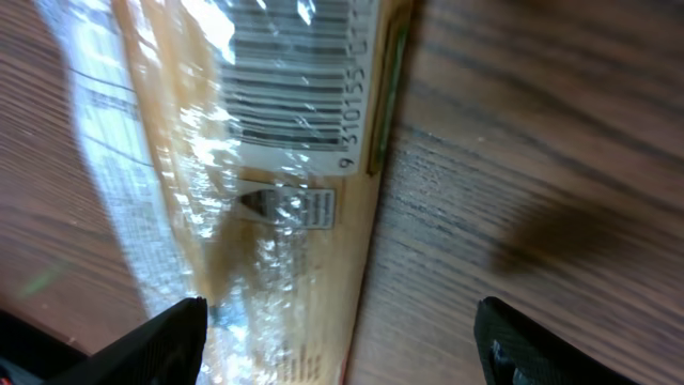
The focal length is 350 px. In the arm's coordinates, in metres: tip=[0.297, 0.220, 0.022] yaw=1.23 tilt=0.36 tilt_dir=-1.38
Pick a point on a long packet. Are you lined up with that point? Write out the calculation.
Long packet: at (233, 91)
Where the gripper would land: (359, 263)
Offset right in the image ≈ -0.026 m
Offset up in the image ≈ 0.058 m
Image right, in the arm's axes = (cos(yaw), sin(yaw)) = (cos(1.23), sin(1.23)) = (0.334, 0.942)
Image up, in the arm's axes = (-sin(yaw), cos(yaw)) = (-0.942, 0.334)
Move = offset right × image right + offset up × image up = -0.026 × (0.334, 0.942) + 0.058 × (-0.942, 0.334) = (-0.063, -0.005) m
Goal = tip + move = (0.297, 0.220) + (-0.063, -0.005) = (0.234, 0.215) m
Length of the move = √((-0.063)² + (-0.005)²) = 0.063 m
Lined up (within 0.02 m)? 0.063 ≥ 0.02, so no
